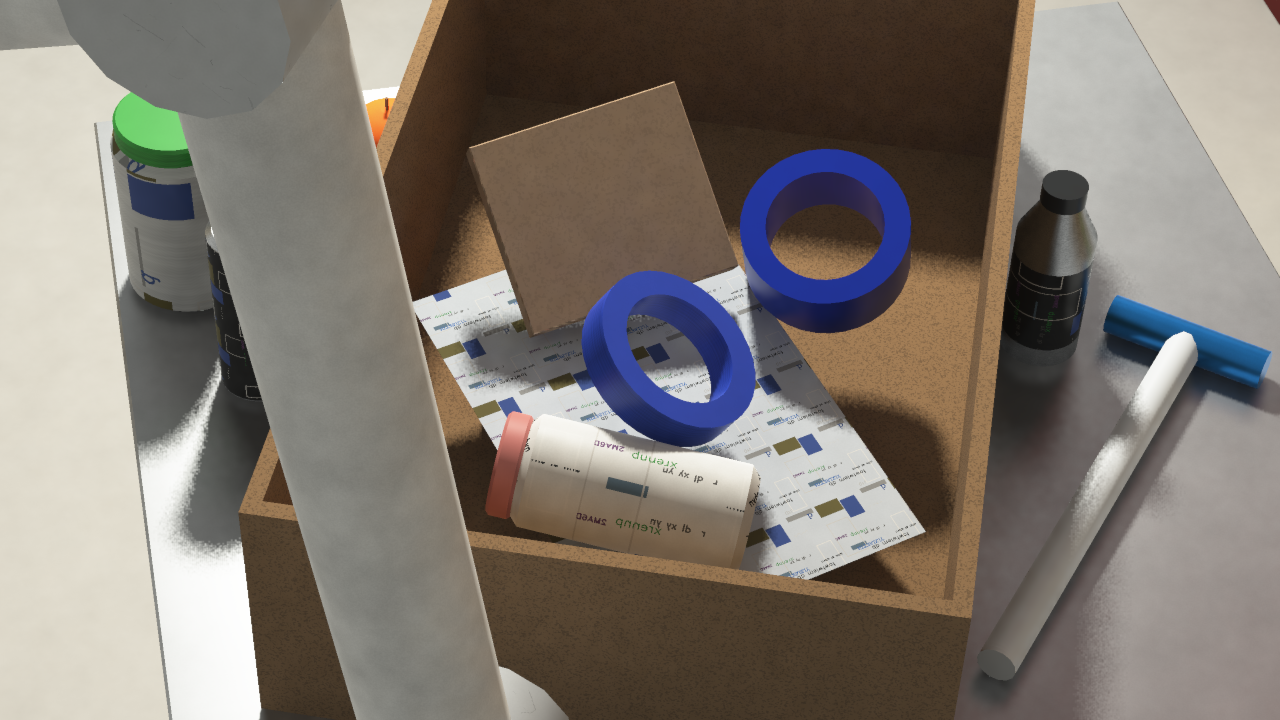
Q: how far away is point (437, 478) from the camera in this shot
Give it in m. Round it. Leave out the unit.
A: 1.2
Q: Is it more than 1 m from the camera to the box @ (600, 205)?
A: Yes
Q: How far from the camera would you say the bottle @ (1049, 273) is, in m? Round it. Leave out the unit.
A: 1.7
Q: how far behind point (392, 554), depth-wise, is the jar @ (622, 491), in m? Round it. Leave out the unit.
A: 0.4
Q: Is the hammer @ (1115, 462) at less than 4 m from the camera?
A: Yes
